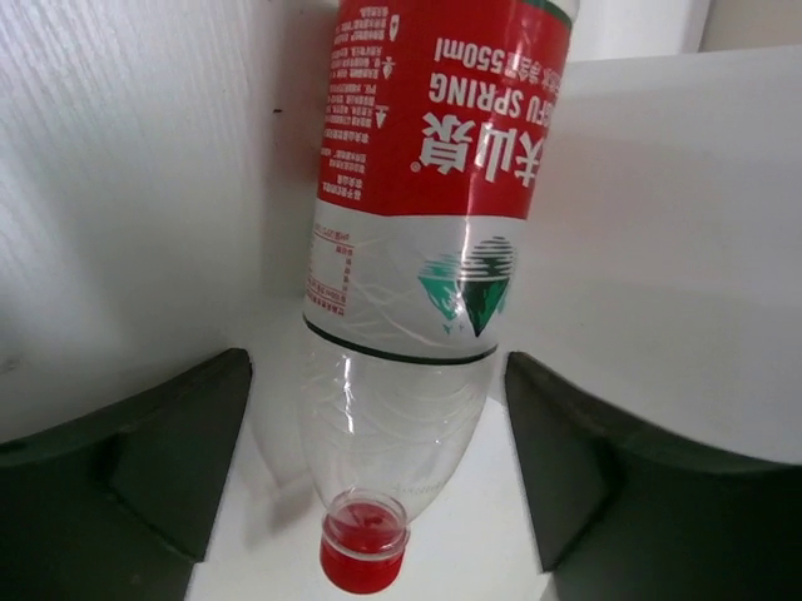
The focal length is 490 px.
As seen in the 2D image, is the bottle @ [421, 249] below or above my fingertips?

Above.

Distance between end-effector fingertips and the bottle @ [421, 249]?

Approximately 4 cm.

